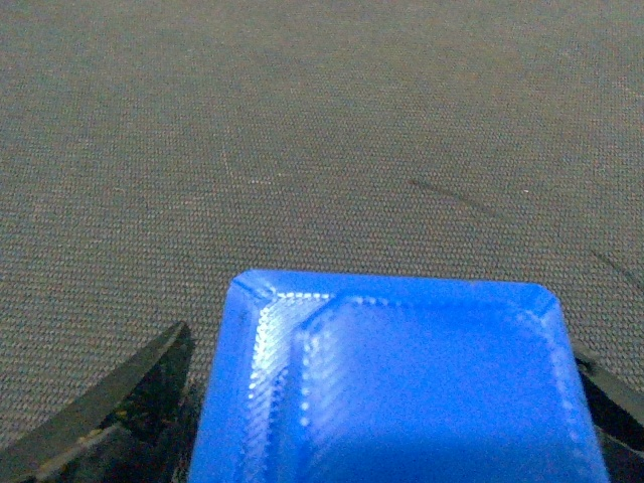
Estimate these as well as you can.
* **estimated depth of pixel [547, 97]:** 19 centimetres.
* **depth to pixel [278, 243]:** 14 centimetres.
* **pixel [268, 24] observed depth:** 22 centimetres.
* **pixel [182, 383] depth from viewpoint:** 9 centimetres.
